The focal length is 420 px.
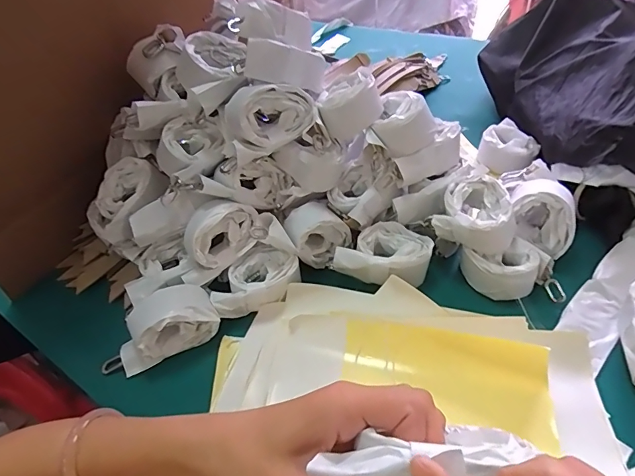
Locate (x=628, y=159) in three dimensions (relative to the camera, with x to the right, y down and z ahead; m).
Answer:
(0.394, -0.099, 0.535)

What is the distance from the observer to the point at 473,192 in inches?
20.92

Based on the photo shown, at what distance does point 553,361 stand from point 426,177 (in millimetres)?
255

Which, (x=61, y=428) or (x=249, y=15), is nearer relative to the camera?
(x=61, y=428)

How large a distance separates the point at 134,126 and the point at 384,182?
32.3cm

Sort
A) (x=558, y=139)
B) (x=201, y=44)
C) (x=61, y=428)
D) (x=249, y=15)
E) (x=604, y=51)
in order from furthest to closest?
1. (x=604, y=51)
2. (x=558, y=139)
3. (x=201, y=44)
4. (x=249, y=15)
5. (x=61, y=428)

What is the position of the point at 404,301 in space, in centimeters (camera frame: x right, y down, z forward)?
(10.0, 7.3, 49.1)

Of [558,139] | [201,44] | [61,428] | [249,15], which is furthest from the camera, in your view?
[558,139]

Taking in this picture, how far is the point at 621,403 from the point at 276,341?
35.4cm

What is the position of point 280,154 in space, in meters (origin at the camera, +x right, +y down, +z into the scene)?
(-0.048, -0.108, 0.548)

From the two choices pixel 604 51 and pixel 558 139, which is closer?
pixel 558 139

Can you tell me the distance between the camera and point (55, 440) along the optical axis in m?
0.287

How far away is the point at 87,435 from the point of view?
0.931 ft

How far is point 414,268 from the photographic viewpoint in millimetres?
518

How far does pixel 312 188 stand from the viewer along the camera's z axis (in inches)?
21.48

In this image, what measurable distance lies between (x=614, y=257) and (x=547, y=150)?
183 mm

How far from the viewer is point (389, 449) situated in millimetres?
190

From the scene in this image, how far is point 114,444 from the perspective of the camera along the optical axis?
26.7 cm

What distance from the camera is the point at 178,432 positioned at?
0.251 meters

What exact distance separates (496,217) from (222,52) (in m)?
0.402

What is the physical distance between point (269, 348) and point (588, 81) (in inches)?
24.45

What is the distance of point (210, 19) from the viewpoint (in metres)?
0.599

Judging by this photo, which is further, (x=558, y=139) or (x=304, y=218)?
(x=558, y=139)
